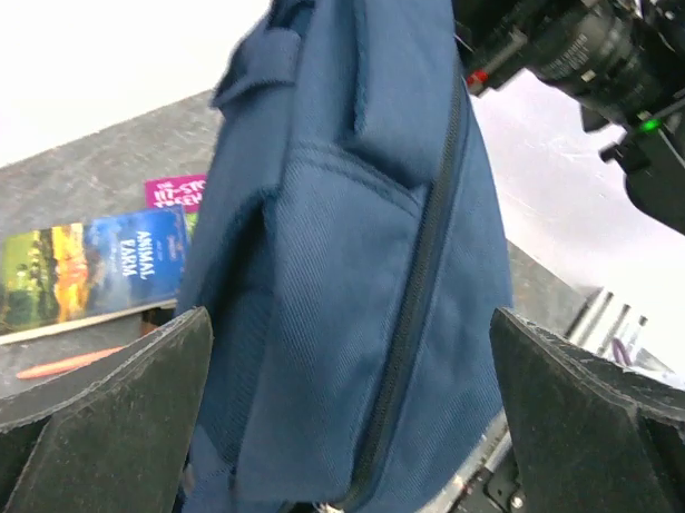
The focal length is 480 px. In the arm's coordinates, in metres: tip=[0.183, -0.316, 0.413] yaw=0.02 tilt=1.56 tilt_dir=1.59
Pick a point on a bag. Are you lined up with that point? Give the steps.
Bag: pixel (348, 276)
Where the gripper would land, going straight down: (340, 345)
Offset right in the picture ≈ -0.001 m
Offset up in the picture ≈ 0.019 m
Picture right, in the arm's axes = (cos(yaw), sin(yaw)) = (cos(0.02), sin(0.02)) = (1.000, 0.020)
Picture up, in the arm's axes = (-sin(yaw), cos(yaw)) = (-0.020, 1.000)
Move = offset right × picture right + offset up × picture up = -0.001 × (1.000, 0.020) + 0.019 × (-0.020, 1.000) = (-0.001, 0.019) m
Goal = tip + move = (0.183, -0.316) + (-0.001, 0.019) = (0.182, -0.297) m
Distance to move = √((-0.001)² + 0.019²) = 0.019 m
Lined up (within 0.02 m)? 0.019 < 0.02, so yes
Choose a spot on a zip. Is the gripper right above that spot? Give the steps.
Zip: pixel (403, 347)
Where the gripper would land, going straight down: (340, 345)
Offset right in the picture ≈ 0.028 m
Offset up in the picture ≈ 0.012 m
Picture right, in the arm's axes = (cos(yaw), sin(yaw)) = (cos(0.02), sin(0.02)) = (1.000, 0.020)
Picture up, in the arm's axes = (-sin(yaw), cos(yaw)) = (-0.020, 1.000)
Move = offset right × picture right + offset up × picture up = 0.028 × (1.000, 0.020) + 0.012 × (-0.020, 1.000) = (0.028, 0.013) m
Goal = tip + move = (0.183, -0.316) + (0.028, 0.013) = (0.211, -0.303) m
Distance to move = √(0.028² + 0.013²) = 0.031 m
Lined up (within 0.02 m)? 0.031 ≥ 0.02, so no
